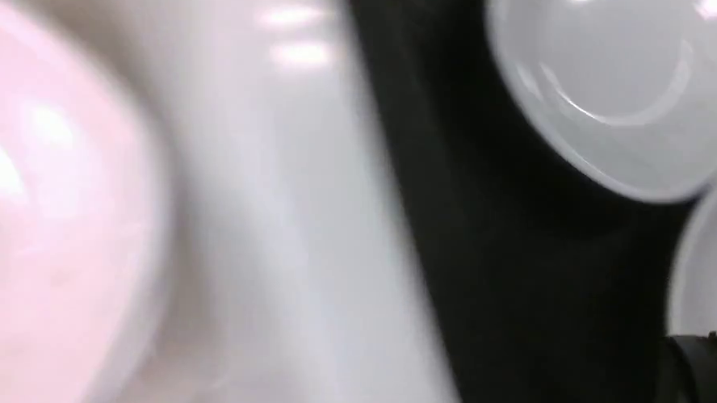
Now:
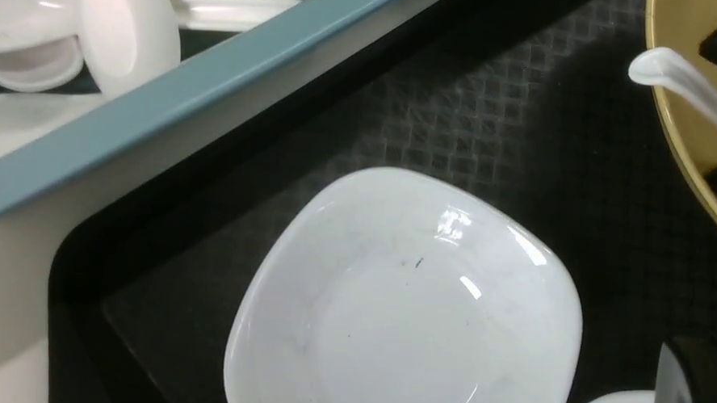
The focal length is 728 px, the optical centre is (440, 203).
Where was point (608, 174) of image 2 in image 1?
out of view
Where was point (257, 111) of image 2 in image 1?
out of view
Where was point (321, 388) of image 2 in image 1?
[543, 56]
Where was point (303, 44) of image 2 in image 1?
out of view
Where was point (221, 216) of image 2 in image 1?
out of view
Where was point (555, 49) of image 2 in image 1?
out of view
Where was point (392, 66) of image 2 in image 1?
out of view
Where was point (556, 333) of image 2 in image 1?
out of view
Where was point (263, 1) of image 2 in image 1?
out of view
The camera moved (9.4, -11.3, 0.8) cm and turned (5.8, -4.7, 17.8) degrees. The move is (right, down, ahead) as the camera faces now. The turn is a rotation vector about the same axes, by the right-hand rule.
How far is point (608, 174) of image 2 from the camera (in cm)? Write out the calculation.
Match in image 1: out of view, so can't triangulate
Depth by eye ≈ 33.8 cm
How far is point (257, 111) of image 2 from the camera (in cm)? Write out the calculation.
Match in image 1: out of view, so can't triangulate
Depth by eye ≈ 30.4 cm
